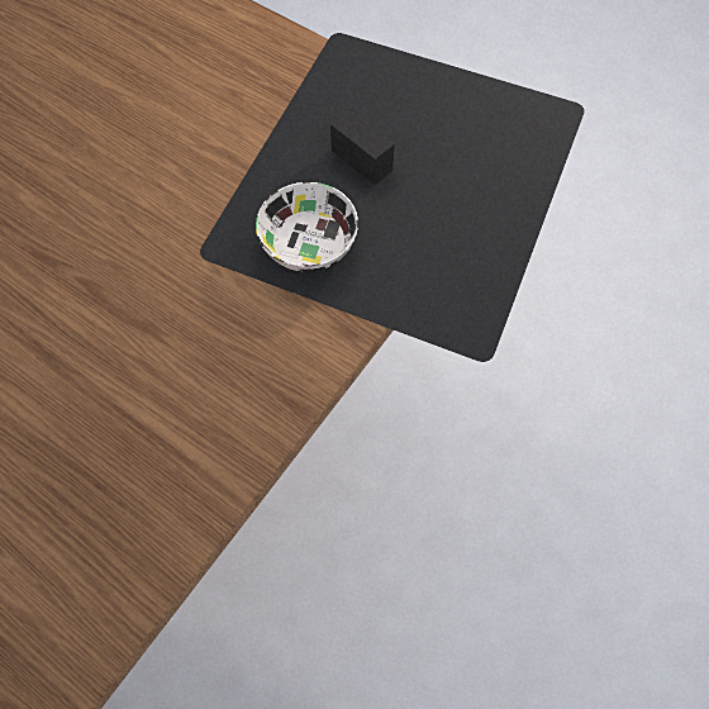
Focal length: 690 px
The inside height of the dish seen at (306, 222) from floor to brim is 1.4 inches.
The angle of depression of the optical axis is 65 deg.
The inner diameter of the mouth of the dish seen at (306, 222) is 4.7 inches.
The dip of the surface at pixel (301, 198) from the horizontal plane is 64 deg.
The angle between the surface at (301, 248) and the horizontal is 0 deg.
